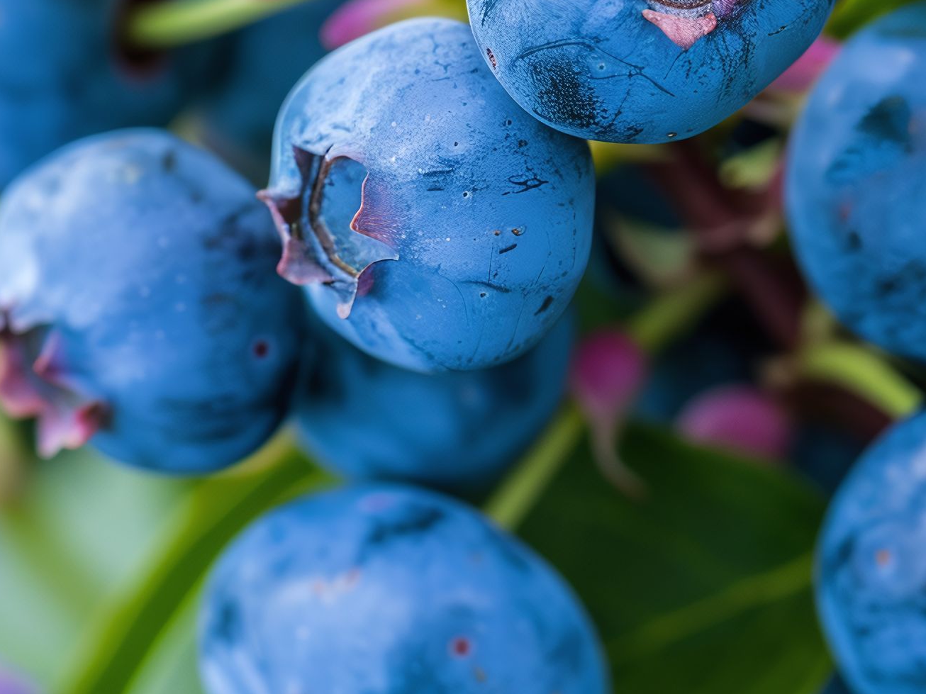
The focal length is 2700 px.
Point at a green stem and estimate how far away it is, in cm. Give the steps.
Position in the image: (569, 417)
Endpoints: (492, 517), (712, 272)
Size in the image = √((712 - 492)² + (517 - 272)²) = 329 px
Actual size ≈ 1.6 cm
Depth = focal length · actual size / size in the image = 2700 · 1.6 / 329 = 13.1 cm
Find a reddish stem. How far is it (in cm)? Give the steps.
Position in the image: (733, 242)
Endpoints: (668, 147), (800, 340)
Size in the image = √((800 - 668)² + (340 - 147)²) = 234 px
Actual size ≈ 1.1 cm
Depth = focal length · actual size / size in the image = 2700 · 1.1 / 234 = 12.7 cm
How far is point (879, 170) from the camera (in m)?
0.111
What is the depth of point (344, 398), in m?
0.118
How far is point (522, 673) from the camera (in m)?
0.115
